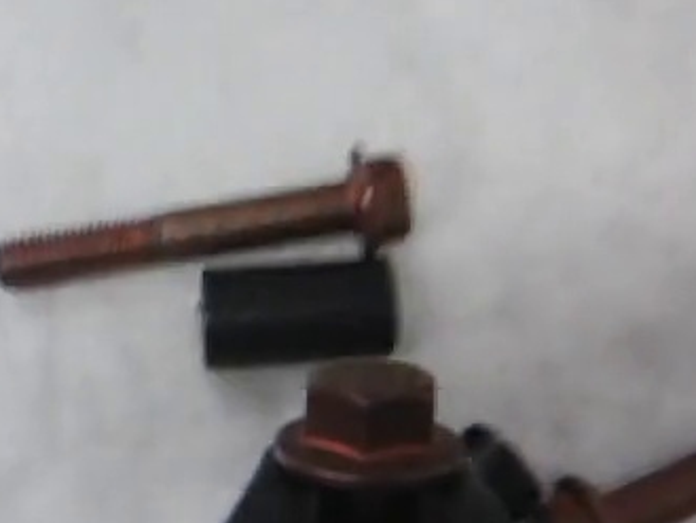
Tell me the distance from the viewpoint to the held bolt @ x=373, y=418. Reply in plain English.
The camera is separated from the held bolt @ x=373, y=418 by 105 millimetres.
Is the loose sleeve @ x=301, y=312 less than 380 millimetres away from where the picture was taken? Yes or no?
yes
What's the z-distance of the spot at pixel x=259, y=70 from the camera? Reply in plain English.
Seen from the camera, the spot at pixel x=259, y=70 lies at a depth of 168 millimetres.
